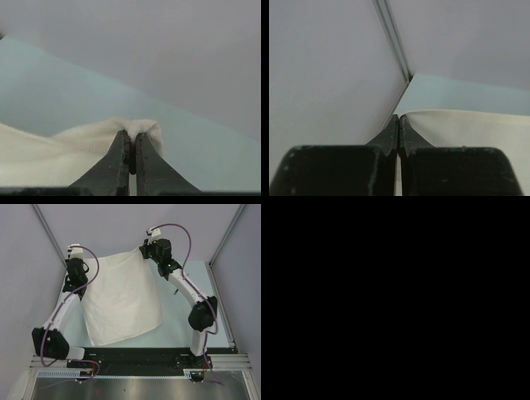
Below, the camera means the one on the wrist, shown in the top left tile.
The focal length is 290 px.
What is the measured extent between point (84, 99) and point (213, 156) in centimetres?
27.3

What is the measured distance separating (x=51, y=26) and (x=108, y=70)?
0.470 feet

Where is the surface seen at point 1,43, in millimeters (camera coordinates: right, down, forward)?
(-317, -132, 720)

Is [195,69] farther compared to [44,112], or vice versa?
[44,112]

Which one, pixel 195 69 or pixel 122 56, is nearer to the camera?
pixel 195 69

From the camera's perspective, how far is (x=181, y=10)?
38.2 centimetres

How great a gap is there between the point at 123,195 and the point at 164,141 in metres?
0.446

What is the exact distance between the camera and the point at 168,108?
0.554 m

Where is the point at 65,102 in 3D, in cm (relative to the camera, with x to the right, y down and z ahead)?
(-13.1, 0.9, 59.1)

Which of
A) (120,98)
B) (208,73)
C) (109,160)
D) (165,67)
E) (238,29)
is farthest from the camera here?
(120,98)

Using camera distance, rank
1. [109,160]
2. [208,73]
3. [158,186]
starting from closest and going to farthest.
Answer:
[158,186] → [109,160] → [208,73]

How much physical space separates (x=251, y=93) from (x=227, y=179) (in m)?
0.146

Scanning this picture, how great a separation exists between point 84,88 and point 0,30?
30.2cm

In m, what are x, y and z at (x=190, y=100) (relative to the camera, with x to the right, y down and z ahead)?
(0.106, 0.005, 0.511)

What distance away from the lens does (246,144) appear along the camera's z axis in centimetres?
49.2

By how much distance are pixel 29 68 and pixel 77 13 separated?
0.218 metres

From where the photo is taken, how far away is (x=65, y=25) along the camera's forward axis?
1.838 ft

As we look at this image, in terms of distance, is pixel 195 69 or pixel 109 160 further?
pixel 195 69

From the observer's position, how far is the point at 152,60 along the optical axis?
0.488m

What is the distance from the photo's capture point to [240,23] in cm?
34.7

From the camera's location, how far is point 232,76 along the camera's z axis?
1.360 feet

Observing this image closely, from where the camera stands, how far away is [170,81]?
1.651 ft

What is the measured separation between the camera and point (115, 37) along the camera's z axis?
500mm
